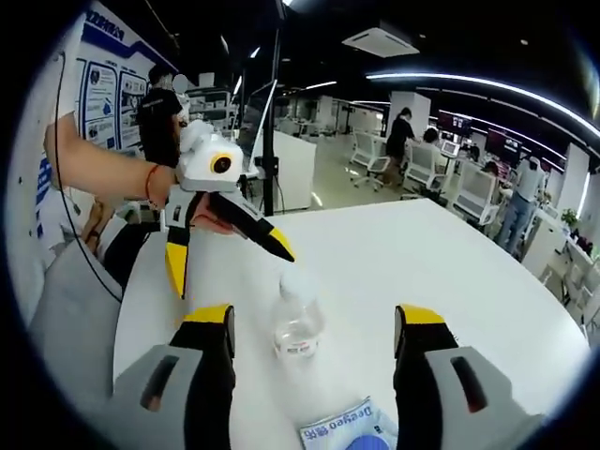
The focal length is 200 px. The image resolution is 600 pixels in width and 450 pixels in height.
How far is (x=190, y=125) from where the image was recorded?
18.4cm

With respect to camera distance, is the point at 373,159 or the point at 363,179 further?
the point at 363,179

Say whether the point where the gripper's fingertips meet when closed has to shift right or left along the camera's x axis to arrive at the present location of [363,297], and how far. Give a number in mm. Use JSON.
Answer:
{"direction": "right", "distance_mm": 90}

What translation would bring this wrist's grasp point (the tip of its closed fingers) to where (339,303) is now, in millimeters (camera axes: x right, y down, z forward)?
(42, 102, 212)

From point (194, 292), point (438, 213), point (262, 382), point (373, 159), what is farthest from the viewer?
point (373, 159)

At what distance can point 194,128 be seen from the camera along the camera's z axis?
18.6cm

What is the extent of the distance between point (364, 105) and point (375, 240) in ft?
19.427

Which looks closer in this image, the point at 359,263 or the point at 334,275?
the point at 334,275

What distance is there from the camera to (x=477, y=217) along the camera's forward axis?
1641mm

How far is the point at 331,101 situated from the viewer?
506.6cm

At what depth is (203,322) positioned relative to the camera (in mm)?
78

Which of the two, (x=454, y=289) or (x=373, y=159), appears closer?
(x=454, y=289)

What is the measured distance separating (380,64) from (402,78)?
104.8 cm

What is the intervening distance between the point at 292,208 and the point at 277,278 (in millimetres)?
1900

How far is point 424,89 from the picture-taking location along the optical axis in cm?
435.7

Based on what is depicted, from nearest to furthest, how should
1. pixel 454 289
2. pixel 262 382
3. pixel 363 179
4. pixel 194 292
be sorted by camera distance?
pixel 262 382 → pixel 194 292 → pixel 454 289 → pixel 363 179

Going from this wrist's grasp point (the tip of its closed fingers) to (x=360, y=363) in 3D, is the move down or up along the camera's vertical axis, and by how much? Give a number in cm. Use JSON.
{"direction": "down", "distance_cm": 16.3}

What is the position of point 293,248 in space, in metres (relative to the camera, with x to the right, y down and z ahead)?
(-0.041, 0.074, 0.472)

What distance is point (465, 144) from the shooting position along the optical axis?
8.757 feet

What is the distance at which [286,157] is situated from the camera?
6.406 ft

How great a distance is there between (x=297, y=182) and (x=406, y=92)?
5.019 metres

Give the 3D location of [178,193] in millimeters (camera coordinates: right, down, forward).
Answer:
(-148, -27, 184)

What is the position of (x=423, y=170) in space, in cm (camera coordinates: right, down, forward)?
(160.2, -68.7, 245.3)

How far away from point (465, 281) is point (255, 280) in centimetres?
51.8

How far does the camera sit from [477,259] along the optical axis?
0.467 m

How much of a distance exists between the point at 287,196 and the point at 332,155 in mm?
3165

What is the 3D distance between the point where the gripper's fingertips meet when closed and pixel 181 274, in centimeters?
11.9
